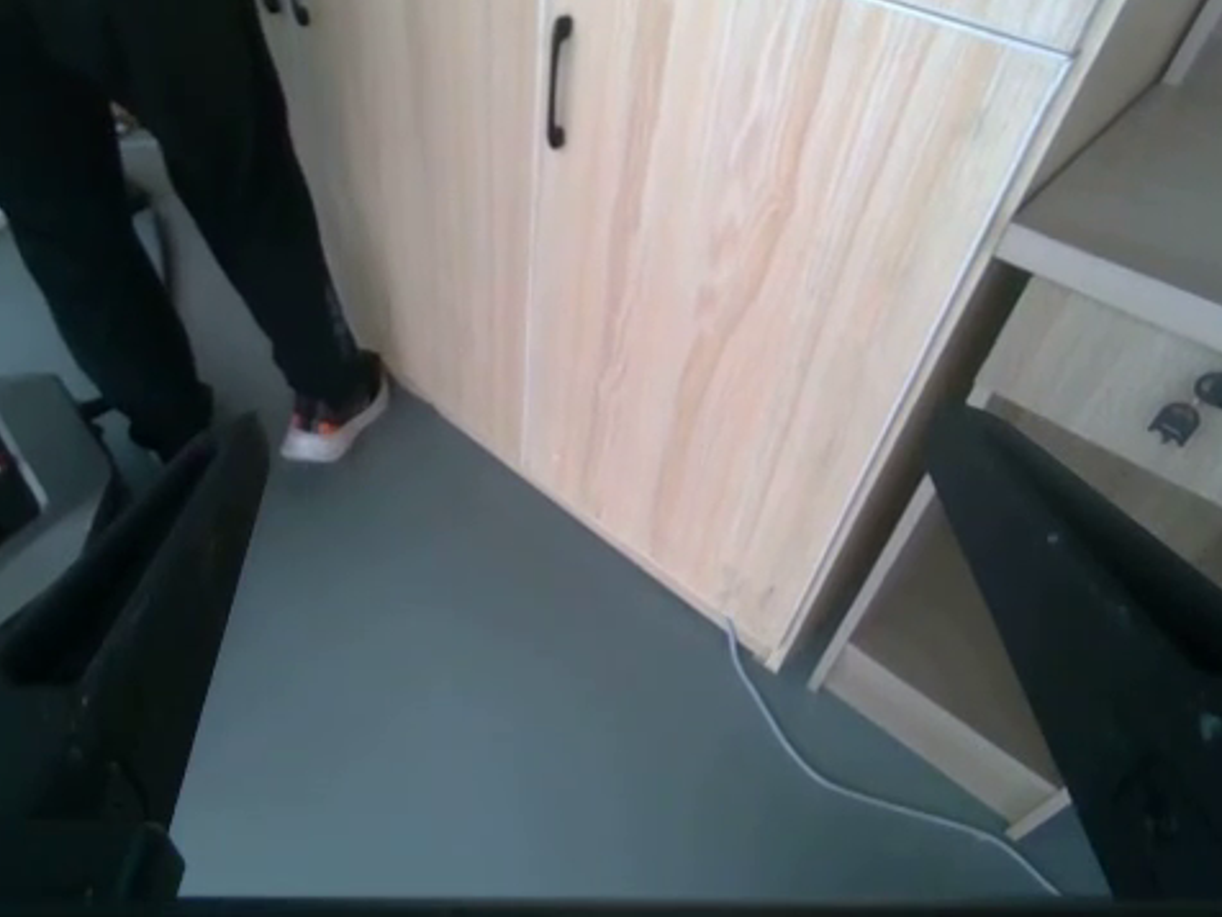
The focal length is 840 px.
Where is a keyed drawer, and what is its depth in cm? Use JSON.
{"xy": [1087, 366], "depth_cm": 60.6}
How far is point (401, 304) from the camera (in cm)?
114.7
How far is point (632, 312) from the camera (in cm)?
85.9
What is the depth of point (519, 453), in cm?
114.2
